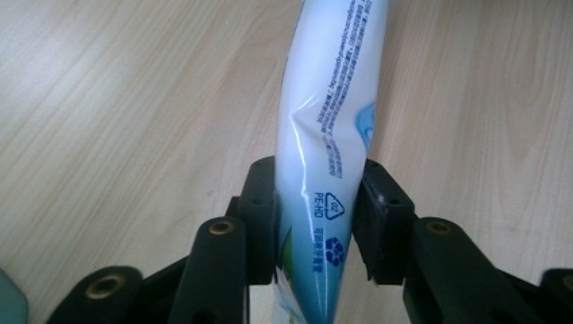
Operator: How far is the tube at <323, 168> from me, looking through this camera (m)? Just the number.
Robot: 0.080
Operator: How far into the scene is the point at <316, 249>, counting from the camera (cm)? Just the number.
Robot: 7.5
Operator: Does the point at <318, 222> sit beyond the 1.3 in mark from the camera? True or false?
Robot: True.
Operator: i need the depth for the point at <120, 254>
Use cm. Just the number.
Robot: 16.1
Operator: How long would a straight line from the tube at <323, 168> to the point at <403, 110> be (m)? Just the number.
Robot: 0.134
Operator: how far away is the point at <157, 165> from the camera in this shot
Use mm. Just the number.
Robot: 180
